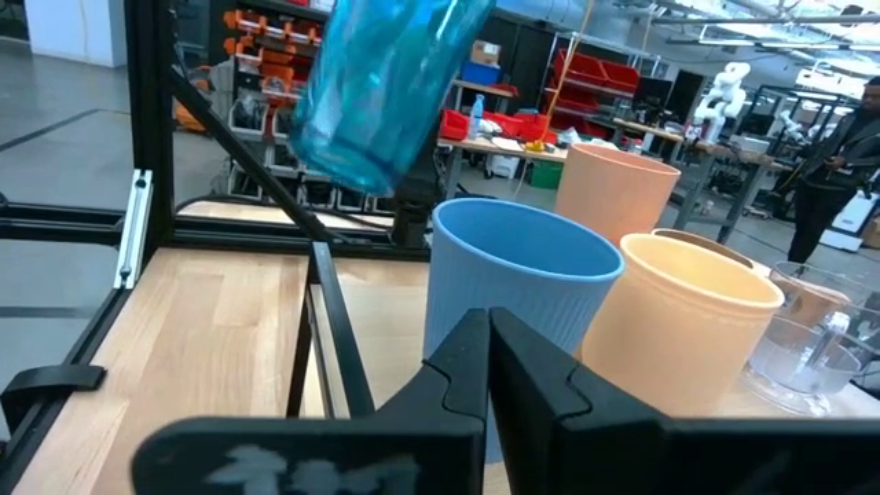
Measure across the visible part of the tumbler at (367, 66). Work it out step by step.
Actual size ≈ 7.2 cm
Endpoints: (321, 43), (441, 105)
Apparent size = sqrt((441 - 321)^2 + (105 - 43)^2) = 135 px
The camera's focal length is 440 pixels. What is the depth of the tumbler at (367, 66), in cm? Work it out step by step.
Distance from the camera = focal length * actual size / apparent size = 440 * 7.2 / 135 = 23.5 cm
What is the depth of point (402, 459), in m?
0.035
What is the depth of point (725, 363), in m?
0.233
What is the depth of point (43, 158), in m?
2.843
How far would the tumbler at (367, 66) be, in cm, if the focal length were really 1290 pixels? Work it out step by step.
Distance from the camera = focal length * actual size / apparent size = 1290 * 7.2 / 135 = 68.8 cm
